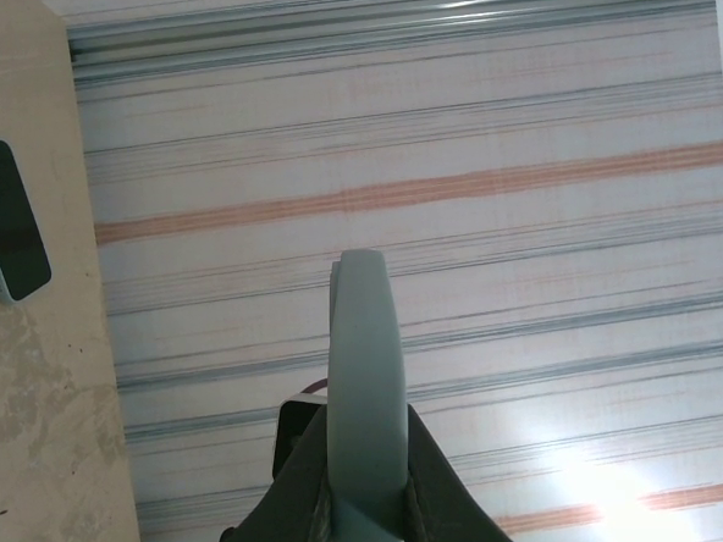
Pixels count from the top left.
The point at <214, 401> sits 70.5 cm from the camera.
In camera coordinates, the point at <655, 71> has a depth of 71.5 cm.
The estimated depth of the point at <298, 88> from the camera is 68.8 cm.
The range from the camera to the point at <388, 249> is 70.8 cm.
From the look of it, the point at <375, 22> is 67.4 cm from the camera.
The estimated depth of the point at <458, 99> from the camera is 70.2 cm.
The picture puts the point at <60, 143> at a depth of 56.0 cm.
